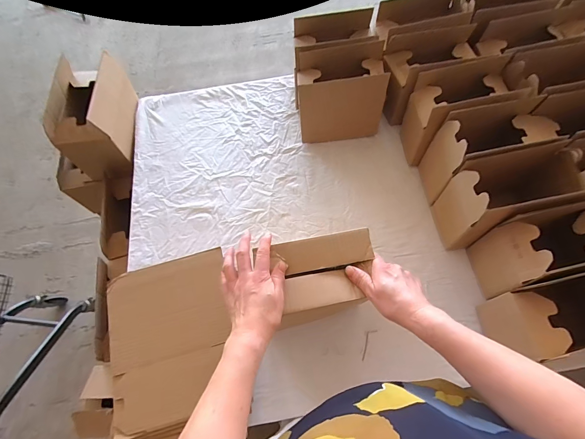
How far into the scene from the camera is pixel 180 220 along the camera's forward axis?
72.9cm

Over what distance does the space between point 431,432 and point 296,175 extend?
1.911ft

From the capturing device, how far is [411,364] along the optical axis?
1.933 ft

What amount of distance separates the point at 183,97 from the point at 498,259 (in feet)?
2.821

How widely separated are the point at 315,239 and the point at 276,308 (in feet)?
0.439

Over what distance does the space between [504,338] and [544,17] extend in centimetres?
73.2

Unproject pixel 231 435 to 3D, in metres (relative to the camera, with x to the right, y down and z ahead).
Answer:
(-0.063, 0.221, 0.318)

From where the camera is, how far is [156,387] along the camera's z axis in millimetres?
560

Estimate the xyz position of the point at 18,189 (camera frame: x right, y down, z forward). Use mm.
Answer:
(-1388, -153, 1580)

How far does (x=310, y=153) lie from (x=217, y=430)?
2.032ft

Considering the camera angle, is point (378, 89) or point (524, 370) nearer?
point (524, 370)

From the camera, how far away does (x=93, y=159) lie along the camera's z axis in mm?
789

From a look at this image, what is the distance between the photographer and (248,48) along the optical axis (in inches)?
78.62

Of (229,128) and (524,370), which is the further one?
(229,128)

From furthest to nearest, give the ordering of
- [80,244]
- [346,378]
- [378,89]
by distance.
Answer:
[80,244]
[378,89]
[346,378]

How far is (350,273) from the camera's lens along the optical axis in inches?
18.68

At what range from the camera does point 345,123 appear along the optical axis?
751 mm

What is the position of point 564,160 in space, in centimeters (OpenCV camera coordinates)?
(48.1, -10.4, 55.0)

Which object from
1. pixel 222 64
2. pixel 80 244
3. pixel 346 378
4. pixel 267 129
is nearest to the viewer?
pixel 346 378

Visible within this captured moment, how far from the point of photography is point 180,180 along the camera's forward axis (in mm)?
776

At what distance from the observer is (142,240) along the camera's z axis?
0.711 meters

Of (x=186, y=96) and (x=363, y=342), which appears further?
(x=186, y=96)

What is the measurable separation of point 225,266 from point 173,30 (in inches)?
87.09
